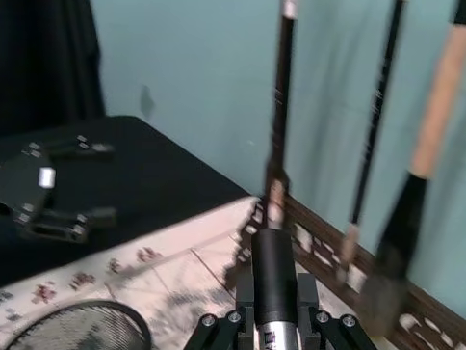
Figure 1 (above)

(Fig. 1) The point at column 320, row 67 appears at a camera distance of 411 mm.
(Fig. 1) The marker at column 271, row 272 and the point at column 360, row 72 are 277 mm apart.
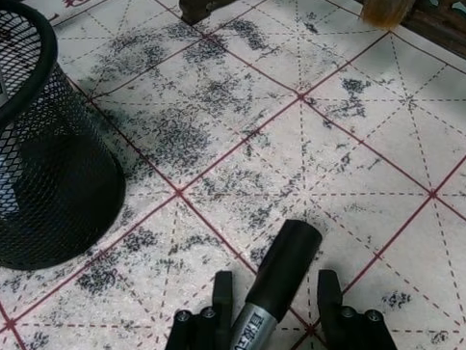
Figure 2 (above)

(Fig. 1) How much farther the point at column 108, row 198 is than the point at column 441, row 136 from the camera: 349 mm.
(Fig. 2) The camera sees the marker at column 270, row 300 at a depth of 166 mm.
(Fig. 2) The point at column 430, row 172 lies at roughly 212 mm from the camera.
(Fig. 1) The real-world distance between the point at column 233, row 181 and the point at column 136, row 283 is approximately 257 mm.
